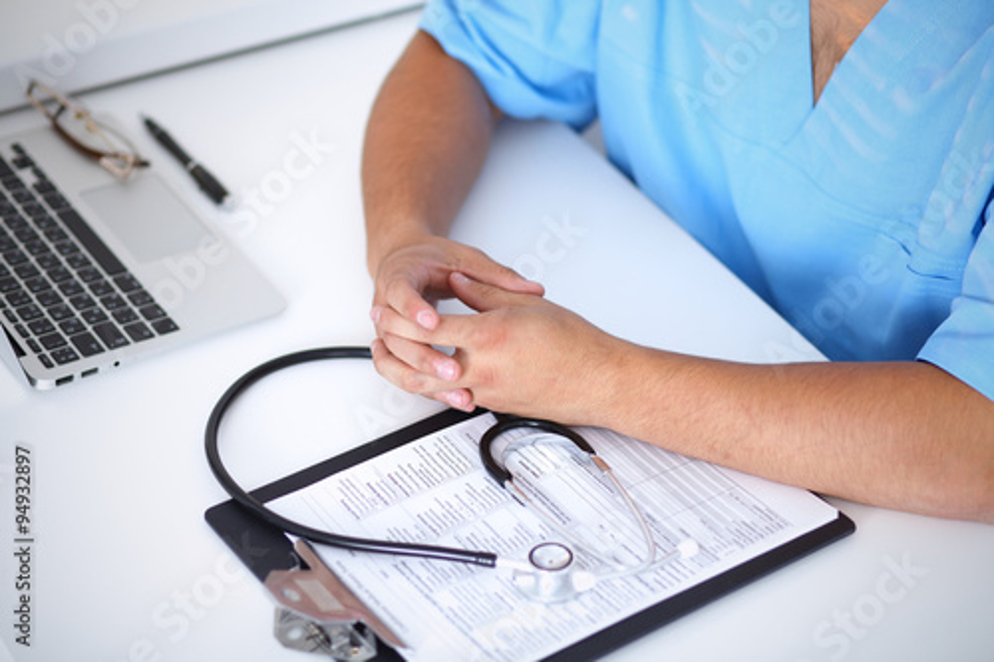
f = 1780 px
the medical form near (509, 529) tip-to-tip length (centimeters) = 34.9
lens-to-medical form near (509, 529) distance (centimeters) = 110.1
